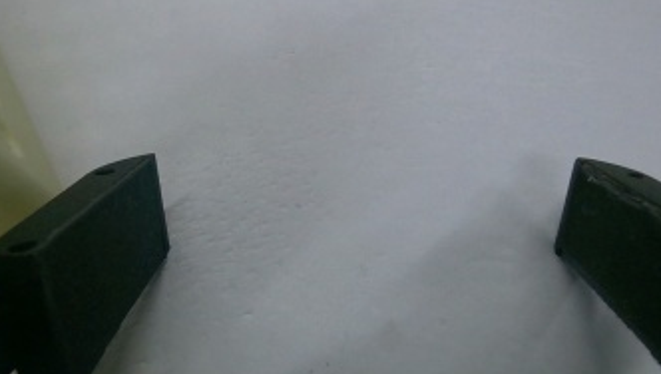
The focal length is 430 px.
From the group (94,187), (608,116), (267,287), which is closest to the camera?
(94,187)

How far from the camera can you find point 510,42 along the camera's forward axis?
0.411 feet

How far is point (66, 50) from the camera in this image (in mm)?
121

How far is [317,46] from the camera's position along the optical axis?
12.3 cm

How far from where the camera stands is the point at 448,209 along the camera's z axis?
0.103 metres

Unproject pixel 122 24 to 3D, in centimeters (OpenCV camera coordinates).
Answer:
(-6.0, -4.7, 12.5)

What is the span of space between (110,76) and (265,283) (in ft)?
0.237

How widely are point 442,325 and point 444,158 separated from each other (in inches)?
1.61

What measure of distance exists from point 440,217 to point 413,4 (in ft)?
0.226

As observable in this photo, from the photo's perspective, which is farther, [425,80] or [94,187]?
[425,80]

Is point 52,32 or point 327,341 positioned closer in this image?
point 327,341

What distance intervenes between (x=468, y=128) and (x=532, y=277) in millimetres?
40

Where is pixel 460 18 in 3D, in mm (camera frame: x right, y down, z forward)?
(39, -50, 129)

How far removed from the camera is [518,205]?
0.339 ft

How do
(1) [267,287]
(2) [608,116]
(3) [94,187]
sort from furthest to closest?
(2) [608,116] → (1) [267,287] → (3) [94,187]

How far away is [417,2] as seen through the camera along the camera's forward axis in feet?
0.430

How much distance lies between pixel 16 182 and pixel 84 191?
0.019 metres

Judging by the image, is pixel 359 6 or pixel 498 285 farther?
pixel 359 6

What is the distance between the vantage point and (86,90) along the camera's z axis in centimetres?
11.5

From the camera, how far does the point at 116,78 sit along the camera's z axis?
117mm

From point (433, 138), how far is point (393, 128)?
11 mm

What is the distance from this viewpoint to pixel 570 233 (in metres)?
0.085

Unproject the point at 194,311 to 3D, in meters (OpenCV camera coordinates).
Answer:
(-0.029, 0.027, 0.092)
